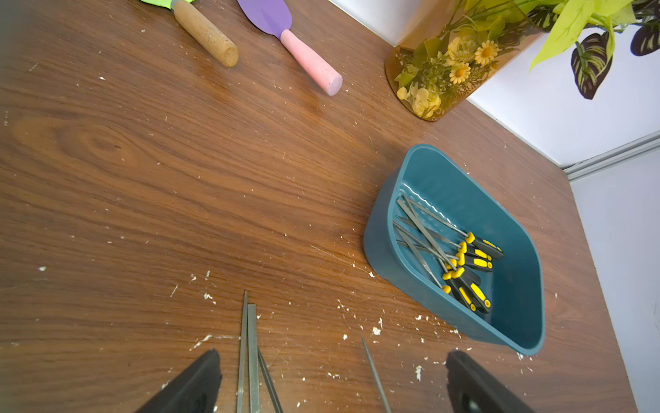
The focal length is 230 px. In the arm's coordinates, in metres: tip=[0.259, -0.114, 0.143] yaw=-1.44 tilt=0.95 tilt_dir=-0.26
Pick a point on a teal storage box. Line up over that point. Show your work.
Teal storage box: at (429, 178)
Spot straight below the gripper: (261, 340)
Error right in the picture ~ 0.204 m
Error up in the picture ~ 0.189 m
Picture right, in the arm's axes = (cos(yaw), sin(yaw)) = (cos(-1.44), sin(-1.44)) = (0.130, -0.991)
Picture up, in the arm's axes = (-sin(yaw), cos(yaw)) = (0.991, 0.130)
Move = error right * picture right + error up * picture up = 0.204 * (0.130, -0.991) + 0.189 * (0.991, 0.130) = (0.214, -0.178) m
New position = tip + move = (0.259, -0.114) + (0.214, -0.178) = (0.473, -0.292) m
Distance to move = sqrt(0.214**2 + (-0.178)**2) = 0.278 m
Lined up already (within 0.02 m)? 0.278 >= 0.02, so no
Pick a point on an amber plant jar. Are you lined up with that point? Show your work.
Amber plant jar: at (468, 38)
Spot straight below the gripper: (261, 340)
Error right in the picture ~ 0.202 m
Error up in the picture ~ 0.334 m
Picture right, in the arm's axes = (cos(yaw), sin(yaw)) = (cos(-1.44), sin(-1.44)) = (0.130, -0.991)
Picture up, in the arm's axes = (-sin(yaw), cos(yaw)) = (0.991, 0.130)
Move = error right * picture right + error up * picture up = 0.202 * (0.130, -0.991) + 0.334 * (0.991, 0.130) = (0.357, -0.157) m
New position = tip + move = (0.259, -0.114) + (0.357, -0.157) = (0.616, -0.271) m
Distance to move = sqrt(0.357**2 + (-0.157)**2) = 0.390 m
Lined up (within 0.02 m)? 0.390 >= 0.02, so no
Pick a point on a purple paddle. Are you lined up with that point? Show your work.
Purple paddle: at (269, 14)
Spot straight below the gripper: (261, 340)
Error right in the picture ~ -0.034 m (as if seen from straight overhead; perspective puts the point's pixel right of the landing spot)
Error up in the picture ~ 0.374 m
Picture right, in the arm's axes = (cos(yaw), sin(yaw)) = (cos(-1.44), sin(-1.44)) = (0.130, -0.991)
Picture up, in the arm's axes = (-sin(yaw), cos(yaw)) = (0.991, 0.130)
Move = error right * picture right + error up * picture up = -0.034 * (0.130, -0.991) + 0.374 * (0.991, 0.130) = (0.366, 0.082) m
New position = tip + move = (0.259, -0.114) + (0.366, 0.082) = (0.625, -0.032) m
Distance to move = sqrt(0.366**2 + 0.082**2) = 0.375 m
Lined up (within 0.02 m)? 0.375 >= 0.02, so no
